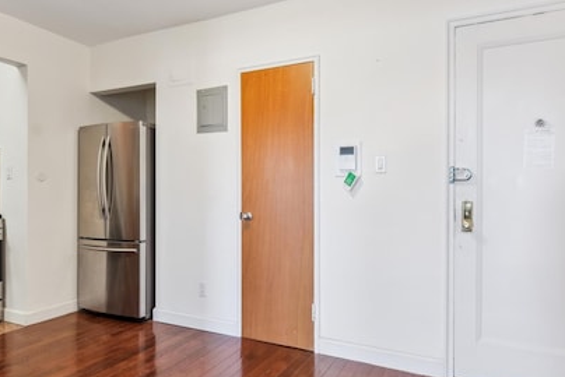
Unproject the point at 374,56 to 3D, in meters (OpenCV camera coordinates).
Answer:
(0.58, -0.83, 2.90)

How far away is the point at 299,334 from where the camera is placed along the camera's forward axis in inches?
123

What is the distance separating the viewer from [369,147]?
291cm

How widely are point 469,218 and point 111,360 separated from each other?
2387mm

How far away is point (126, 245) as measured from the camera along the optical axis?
12.3ft

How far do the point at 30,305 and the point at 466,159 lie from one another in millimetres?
3452

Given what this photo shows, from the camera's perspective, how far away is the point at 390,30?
286 cm

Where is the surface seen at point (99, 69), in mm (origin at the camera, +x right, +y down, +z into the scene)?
(-1657, -1082, 4118)

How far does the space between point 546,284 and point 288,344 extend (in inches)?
64.6

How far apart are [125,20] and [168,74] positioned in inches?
20.0

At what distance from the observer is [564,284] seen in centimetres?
242

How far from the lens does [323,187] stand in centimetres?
305

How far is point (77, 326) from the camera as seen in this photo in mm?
3603

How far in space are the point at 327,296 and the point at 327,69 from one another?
1.52 m

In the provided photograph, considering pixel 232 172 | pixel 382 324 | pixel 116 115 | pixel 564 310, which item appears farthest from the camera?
pixel 116 115

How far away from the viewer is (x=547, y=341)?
2450mm

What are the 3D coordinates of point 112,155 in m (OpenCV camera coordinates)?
(-1.43, -0.28, 3.80)

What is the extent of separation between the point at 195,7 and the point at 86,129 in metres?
1.51

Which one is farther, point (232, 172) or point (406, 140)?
point (232, 172)

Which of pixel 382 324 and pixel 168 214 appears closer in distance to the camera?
pixel 382 324

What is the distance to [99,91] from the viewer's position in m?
4.14

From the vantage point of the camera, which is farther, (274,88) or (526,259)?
(274,88)

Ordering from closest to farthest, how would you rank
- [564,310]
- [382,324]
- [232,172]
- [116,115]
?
[564,310] → [382,324] → [232,172] → [116,115]
